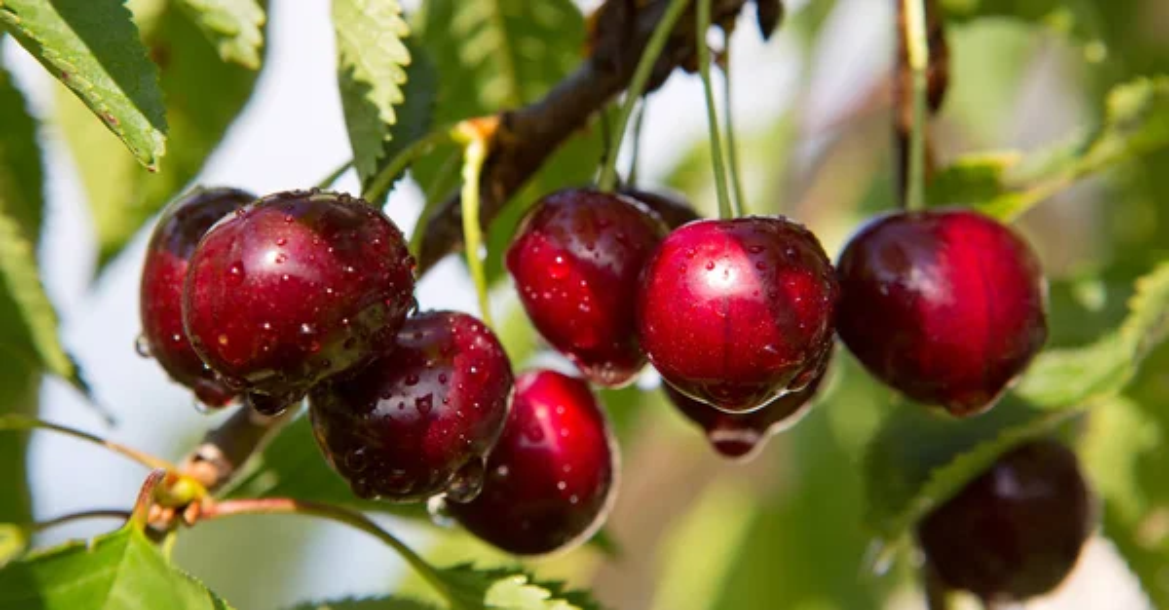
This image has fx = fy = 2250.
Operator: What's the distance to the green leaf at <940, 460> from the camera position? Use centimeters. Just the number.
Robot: 30.1
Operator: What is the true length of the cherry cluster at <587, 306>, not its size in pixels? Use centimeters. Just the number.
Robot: 9.8
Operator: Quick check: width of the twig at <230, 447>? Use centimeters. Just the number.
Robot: 0.5
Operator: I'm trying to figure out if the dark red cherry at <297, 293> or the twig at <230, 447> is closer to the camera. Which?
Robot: dark red cherry
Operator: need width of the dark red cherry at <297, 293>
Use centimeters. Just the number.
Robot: 2.4
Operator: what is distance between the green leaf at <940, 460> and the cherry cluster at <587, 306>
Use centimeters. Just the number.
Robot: 6.6
